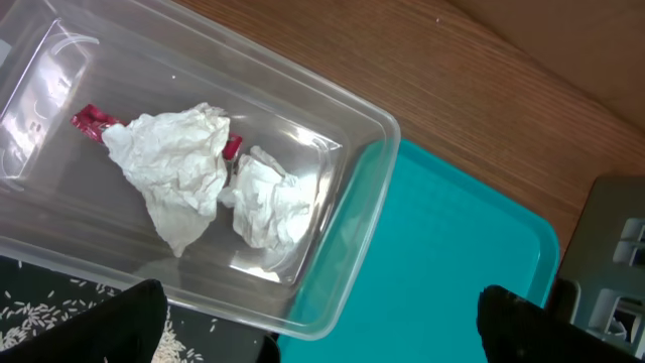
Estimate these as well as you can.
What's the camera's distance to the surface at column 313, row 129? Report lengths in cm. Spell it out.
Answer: thirty-five centimetres
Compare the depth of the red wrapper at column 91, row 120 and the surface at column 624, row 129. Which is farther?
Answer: the surface at column 624, row 129
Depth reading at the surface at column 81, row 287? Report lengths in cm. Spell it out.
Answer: twenty-nine centimetres
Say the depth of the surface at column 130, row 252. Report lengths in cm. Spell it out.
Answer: thirty centimetres
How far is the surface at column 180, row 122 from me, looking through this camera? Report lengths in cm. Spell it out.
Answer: twenty-eight centimetres
